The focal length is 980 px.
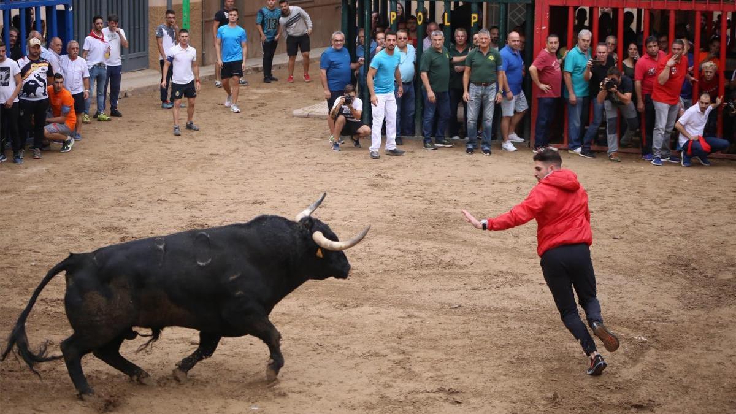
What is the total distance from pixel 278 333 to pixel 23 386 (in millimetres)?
1960

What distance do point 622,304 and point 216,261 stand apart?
14.3 feet

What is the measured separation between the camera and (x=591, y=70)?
15336 millimetres

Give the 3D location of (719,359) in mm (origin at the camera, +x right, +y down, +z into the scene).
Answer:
(2964, 1287, 8219)

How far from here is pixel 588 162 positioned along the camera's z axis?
15.5 m

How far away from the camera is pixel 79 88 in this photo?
52.6 feet

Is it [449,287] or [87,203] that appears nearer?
[449,287]

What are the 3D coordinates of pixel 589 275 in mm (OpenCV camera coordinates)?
(1769, 545, 7805)

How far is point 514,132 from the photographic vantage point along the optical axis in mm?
16656

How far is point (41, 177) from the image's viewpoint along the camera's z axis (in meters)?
14.1

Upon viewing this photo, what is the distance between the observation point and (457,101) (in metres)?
16.4

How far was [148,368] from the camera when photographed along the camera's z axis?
785cm

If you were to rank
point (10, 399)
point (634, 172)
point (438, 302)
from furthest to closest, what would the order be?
point (634, 172) > point (438, 302) > point (10, 399)

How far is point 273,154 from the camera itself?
620 inches

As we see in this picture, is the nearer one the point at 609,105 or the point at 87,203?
the point at 87,203

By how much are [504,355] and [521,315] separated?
106 centimetres

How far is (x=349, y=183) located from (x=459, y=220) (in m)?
2.17

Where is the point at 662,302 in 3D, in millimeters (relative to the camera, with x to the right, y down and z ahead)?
(2922, 949, 9672)

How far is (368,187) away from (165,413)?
7.15m

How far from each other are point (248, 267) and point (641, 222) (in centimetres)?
669

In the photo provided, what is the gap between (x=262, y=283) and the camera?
7.32 metres

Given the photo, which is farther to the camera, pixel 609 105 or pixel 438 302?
pixel 609 105

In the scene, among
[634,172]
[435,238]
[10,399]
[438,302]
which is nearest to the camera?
[10,399]
